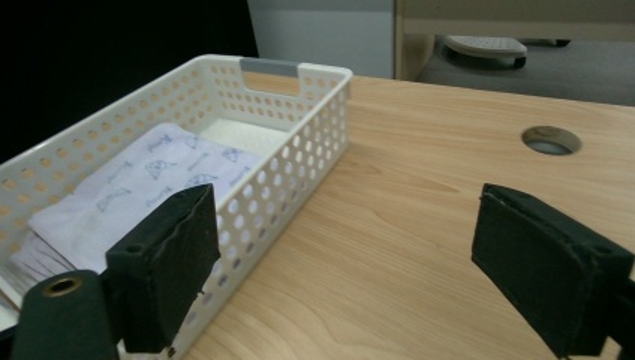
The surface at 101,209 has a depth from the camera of 0.277 m.
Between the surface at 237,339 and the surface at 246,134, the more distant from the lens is the surface at 246,134.
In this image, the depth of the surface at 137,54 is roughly 1.047 m.
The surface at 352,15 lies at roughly 1.327 m from the camera.
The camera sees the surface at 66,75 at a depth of 0.909 m.
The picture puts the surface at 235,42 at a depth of 1.326 m.
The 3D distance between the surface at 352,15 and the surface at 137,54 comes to 0.825 m.
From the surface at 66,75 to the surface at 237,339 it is 1.034 m.
